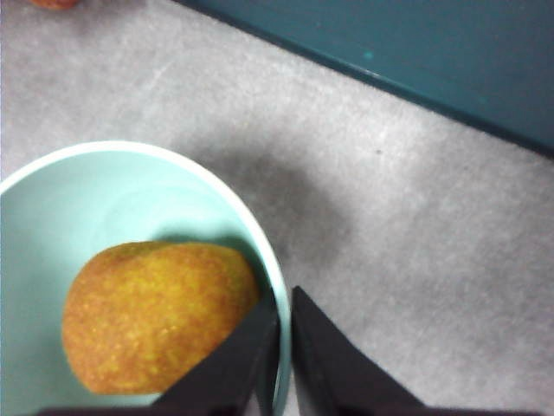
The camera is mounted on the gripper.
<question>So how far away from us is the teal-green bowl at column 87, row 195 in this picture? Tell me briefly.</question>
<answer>Maybe 0.148 m.</answer>
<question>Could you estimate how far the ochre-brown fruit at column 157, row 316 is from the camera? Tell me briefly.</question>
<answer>About 0.117 m.</answer>
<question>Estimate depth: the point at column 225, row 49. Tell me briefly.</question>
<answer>Estimated at 0.183 m.</answer>
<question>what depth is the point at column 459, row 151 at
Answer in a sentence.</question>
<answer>The depth is 0.158 m.</answer>
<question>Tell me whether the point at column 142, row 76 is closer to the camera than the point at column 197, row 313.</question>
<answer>No</answer>
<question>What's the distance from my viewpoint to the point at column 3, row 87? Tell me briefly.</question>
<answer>Approximately 0.202 m.</answer>
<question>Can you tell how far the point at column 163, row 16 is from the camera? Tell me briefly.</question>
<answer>0.191 m.</answer>
